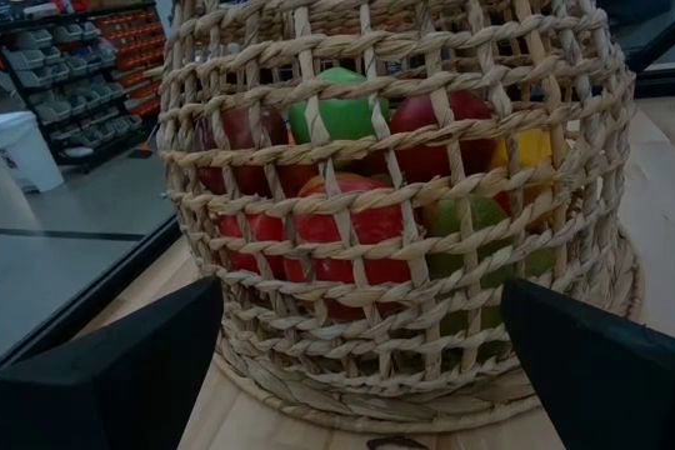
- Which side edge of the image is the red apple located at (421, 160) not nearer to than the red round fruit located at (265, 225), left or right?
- left
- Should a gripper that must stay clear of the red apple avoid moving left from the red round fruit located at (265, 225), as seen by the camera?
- no
